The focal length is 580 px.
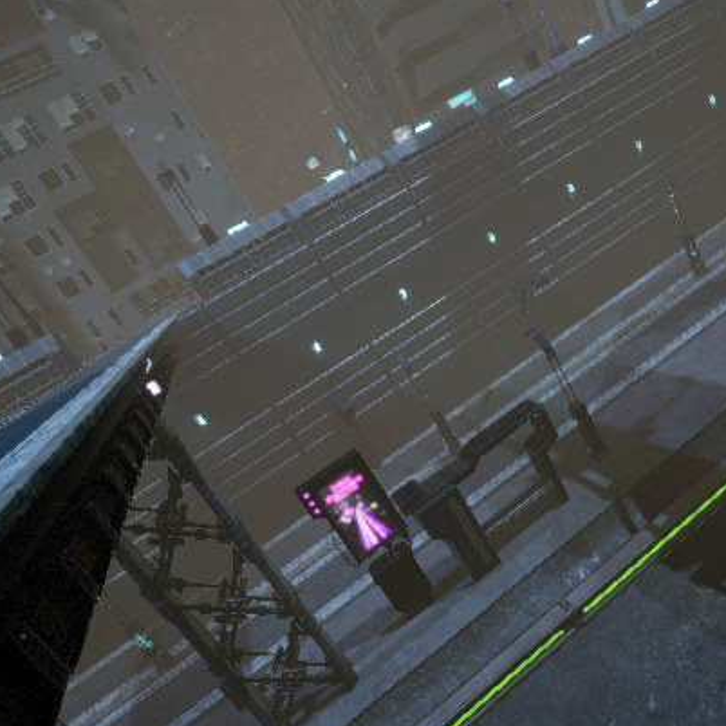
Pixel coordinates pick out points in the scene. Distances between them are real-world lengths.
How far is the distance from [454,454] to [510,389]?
5.85 m

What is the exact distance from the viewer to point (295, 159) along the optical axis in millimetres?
66977

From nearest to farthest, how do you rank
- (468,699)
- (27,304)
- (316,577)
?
(468,699) → (316,577) → (27,304)

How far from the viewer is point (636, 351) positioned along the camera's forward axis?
1060 inches

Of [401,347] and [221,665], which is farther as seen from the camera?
[401,347]

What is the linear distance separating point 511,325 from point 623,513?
1642 cm

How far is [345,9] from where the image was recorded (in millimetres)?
46959

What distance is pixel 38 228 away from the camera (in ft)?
130

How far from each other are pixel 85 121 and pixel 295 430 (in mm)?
25101

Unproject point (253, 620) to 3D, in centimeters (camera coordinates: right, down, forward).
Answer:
(-442, 1084, 2511)

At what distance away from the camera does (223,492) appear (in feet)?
98.8

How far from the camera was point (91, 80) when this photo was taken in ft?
129

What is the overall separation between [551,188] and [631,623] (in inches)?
982

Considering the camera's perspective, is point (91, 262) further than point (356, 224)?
Yes

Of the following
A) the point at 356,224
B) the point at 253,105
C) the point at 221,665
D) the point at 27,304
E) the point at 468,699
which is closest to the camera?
the point at 468,699

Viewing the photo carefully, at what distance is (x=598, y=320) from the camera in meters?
32.7

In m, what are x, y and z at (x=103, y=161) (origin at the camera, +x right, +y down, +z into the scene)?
(-18.00, -14.31, 44.27)

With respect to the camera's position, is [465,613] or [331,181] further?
[331,181]

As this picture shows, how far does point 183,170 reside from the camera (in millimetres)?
41379

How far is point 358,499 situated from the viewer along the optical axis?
61.1ft

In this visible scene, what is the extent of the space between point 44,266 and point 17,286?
1.97 meters

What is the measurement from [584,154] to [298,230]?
17.4m

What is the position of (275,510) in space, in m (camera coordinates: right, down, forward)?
(-4.36, 7.71, 31.10)
